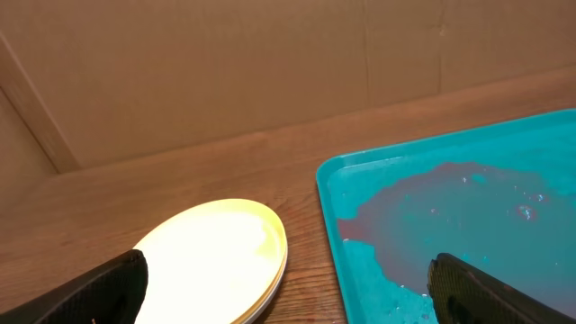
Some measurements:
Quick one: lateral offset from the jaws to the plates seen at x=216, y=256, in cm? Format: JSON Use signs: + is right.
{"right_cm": -8.1}
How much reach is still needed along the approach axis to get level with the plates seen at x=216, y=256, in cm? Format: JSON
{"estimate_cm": 17.4}
